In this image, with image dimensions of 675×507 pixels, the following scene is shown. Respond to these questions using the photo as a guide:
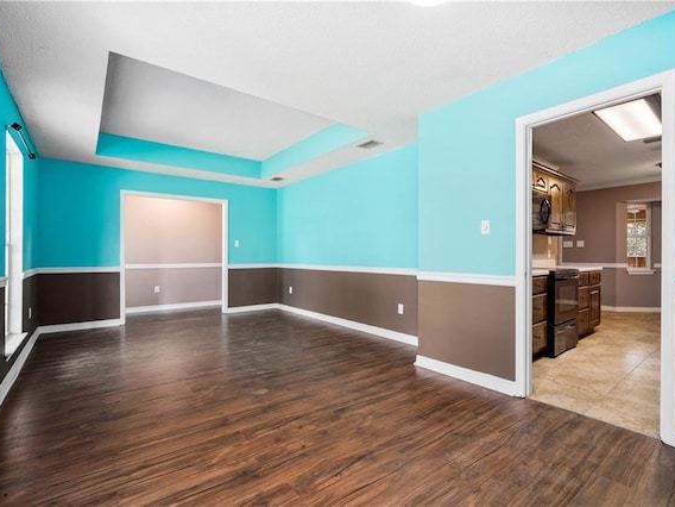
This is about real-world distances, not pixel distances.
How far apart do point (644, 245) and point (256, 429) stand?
26.2 feet

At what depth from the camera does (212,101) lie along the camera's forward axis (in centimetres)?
353

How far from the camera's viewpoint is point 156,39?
6.88ft

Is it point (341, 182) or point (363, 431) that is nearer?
point (363, 431)

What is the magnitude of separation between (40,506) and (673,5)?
3.90 metres

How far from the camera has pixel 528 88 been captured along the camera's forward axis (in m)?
2.46

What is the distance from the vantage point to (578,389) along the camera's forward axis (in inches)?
103

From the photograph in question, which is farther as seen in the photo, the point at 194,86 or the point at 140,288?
the point at 140,288

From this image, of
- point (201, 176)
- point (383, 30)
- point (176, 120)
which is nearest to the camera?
point (383, 30)

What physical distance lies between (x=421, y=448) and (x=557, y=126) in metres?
3.46

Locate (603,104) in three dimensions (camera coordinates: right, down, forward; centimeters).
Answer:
(168, -94, 209)

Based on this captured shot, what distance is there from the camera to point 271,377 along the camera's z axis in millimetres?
2981

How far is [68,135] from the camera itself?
12.3ft

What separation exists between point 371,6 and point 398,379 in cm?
265

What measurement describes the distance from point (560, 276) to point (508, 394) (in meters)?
1.64

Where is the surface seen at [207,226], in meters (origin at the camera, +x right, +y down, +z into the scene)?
(-2.72, -0.56, 7.25)

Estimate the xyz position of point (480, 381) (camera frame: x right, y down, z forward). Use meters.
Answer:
(1.17, 1.04, 2.74)

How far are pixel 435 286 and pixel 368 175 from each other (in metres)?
2.15

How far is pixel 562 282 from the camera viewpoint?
139 inches

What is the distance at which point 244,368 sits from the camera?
324cm

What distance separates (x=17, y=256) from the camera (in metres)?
3.37

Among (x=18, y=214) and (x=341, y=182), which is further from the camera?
(x=341, y=182)

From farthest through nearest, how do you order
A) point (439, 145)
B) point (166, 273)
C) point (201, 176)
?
point (166, 273), point (201, 176), point (439, 145)
